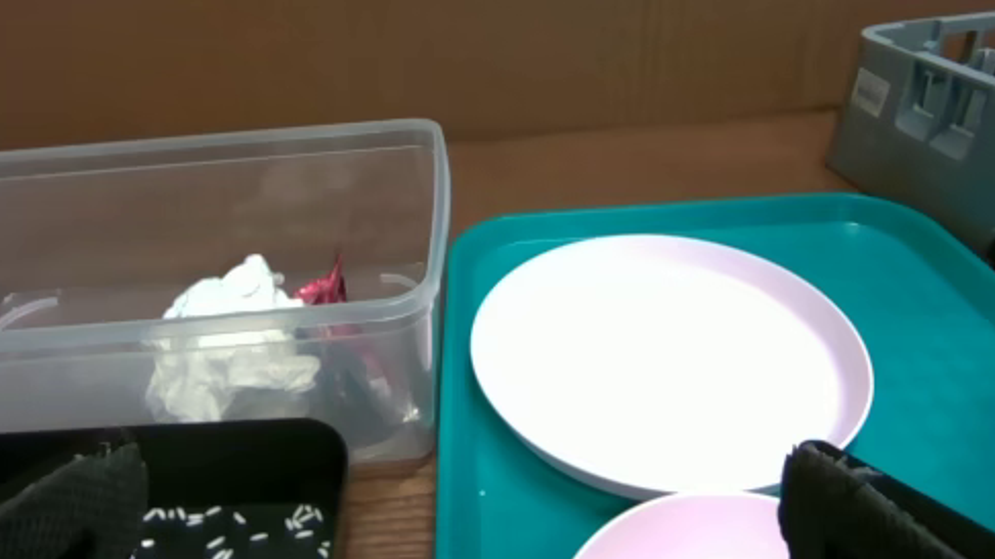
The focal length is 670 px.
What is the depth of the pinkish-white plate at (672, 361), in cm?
31.3
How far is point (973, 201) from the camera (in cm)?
40.7
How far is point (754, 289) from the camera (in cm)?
36.7
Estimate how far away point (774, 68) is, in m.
0.593
